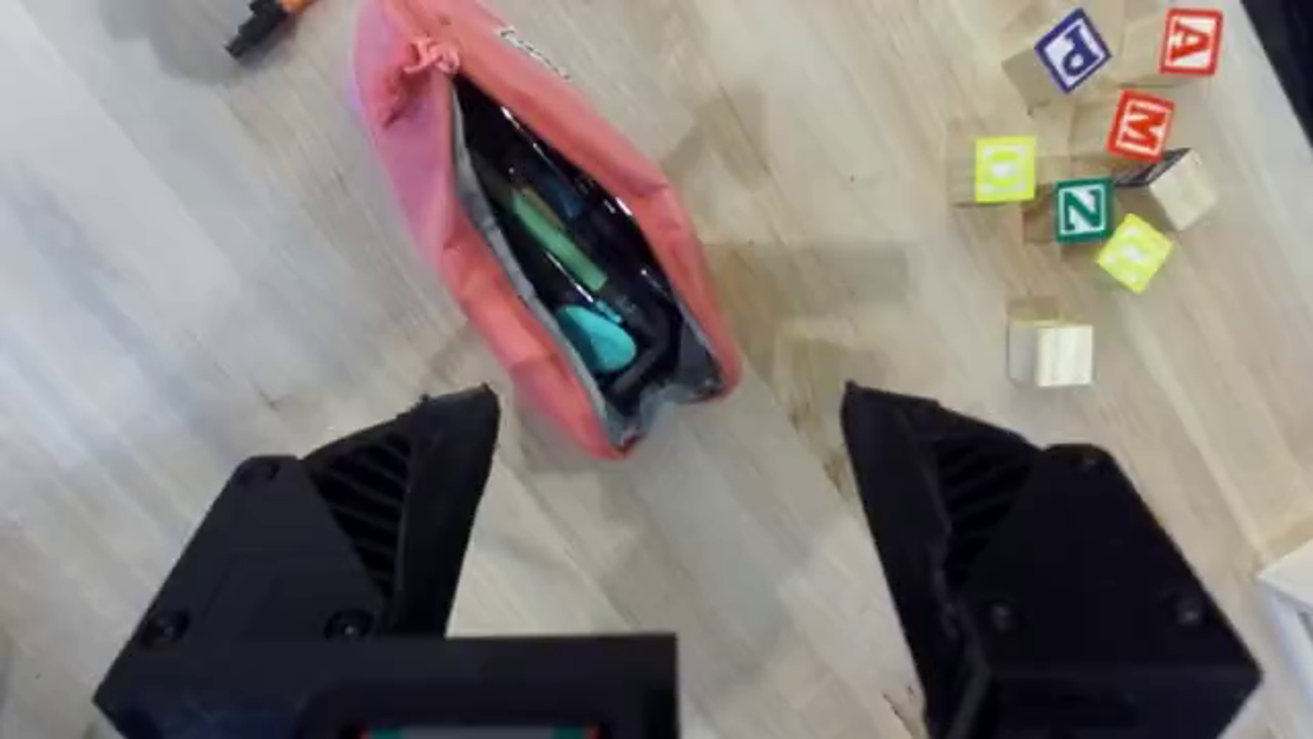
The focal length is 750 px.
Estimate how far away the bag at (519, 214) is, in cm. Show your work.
Actual size ≈ 9.1 cm
Edges: (440, 270), (626, 140)
Size in the image = √((626 − 440)² + (270 − 140)²) = 227 px
Depth = focal length × actual size / size in the image = 750 × 9.1 / 227 = 30.1 cm
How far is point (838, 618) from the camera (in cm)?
42.5
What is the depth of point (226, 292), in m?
0.370
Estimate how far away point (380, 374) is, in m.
0.382
